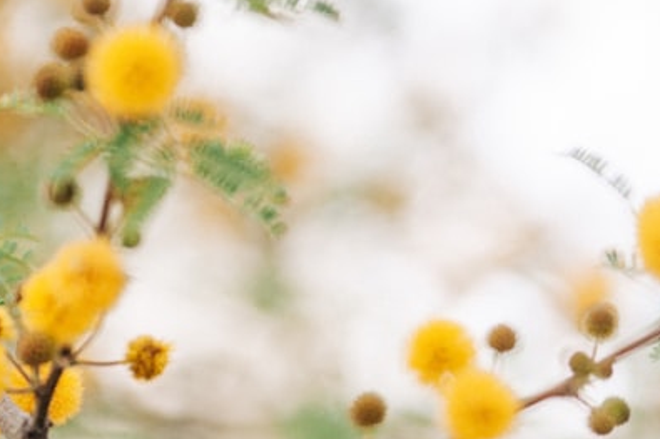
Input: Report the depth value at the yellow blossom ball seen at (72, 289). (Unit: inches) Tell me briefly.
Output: 8.4 inches.
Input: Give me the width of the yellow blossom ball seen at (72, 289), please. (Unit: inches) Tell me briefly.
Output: It measures about 0.4 inches.
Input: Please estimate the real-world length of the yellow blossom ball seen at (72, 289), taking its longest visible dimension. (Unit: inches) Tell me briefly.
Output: About 0.6 inches.
